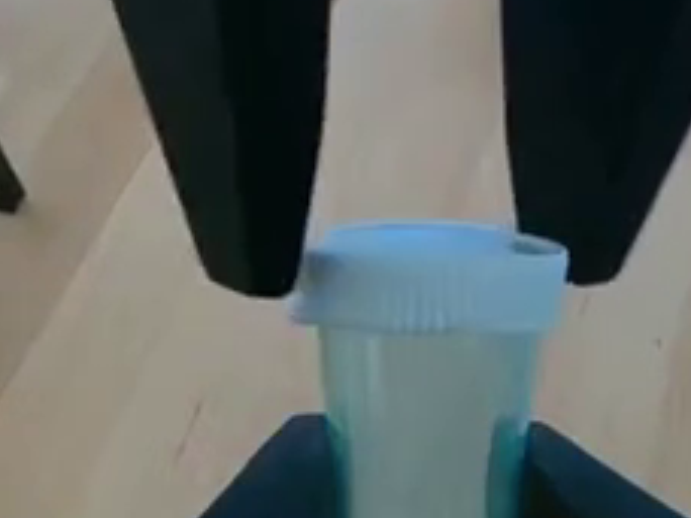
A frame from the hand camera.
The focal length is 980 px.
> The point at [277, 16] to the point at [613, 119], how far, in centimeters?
About 3.6 centimetres, straight-line.
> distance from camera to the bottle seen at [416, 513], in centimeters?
About 9.0 centimetres from the camera.
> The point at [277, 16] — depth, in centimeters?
Looks like 7.4 centimetres.
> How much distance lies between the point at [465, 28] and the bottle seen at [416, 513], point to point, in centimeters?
About 40.7 centimetres apart.
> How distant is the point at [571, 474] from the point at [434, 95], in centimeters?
It comes to 37.1 centimetres.
